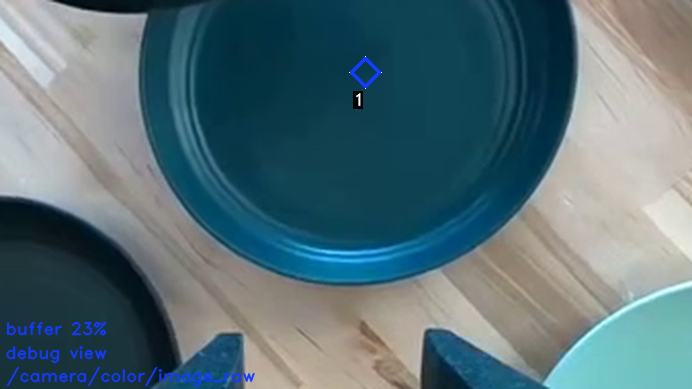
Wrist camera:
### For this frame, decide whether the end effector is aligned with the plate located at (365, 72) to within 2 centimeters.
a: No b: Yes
a: No

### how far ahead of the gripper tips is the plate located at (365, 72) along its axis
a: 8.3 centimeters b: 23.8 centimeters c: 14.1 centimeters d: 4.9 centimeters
b: 23.8 centimeters

